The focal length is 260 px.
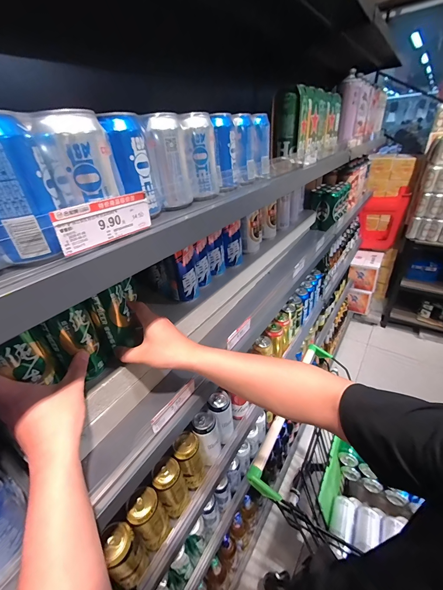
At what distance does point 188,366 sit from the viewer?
40.6 centimetres

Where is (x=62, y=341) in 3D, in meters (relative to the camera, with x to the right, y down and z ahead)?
(-0.224, 0.066, 0.363)

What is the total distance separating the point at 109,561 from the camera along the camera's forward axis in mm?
442

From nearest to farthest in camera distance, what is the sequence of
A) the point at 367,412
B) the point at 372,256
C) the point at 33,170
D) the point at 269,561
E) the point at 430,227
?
the point at 33,170 → the point at 367,412 → the point at 269,561 → the point at 430,227 → the point at 372,256

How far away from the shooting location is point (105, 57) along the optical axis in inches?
34.91

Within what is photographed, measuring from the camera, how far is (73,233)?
9.32 inches

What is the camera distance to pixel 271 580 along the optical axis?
1067mm

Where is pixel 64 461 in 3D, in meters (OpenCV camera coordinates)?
(-0.168, 0.179, 0.277)

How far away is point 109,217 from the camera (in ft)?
0.854

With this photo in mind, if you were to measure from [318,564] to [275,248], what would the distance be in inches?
30.61

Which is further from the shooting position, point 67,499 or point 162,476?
point 162,476

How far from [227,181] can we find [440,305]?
2602 millimetres

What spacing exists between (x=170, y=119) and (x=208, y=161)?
0.255ft

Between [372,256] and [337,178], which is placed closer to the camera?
[337,178]

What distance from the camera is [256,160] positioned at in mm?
517

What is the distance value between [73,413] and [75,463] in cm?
5.3

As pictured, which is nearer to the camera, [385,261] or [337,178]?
[337,178]

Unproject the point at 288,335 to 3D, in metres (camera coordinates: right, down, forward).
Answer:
(0.268, 0.163, 1.034)

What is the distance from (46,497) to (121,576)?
1.309 feet

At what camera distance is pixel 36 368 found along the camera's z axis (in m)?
0.331

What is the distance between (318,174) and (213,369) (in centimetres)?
94.1

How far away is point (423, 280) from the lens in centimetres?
221.3

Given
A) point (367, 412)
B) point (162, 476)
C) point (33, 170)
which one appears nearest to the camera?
point (33, 170)
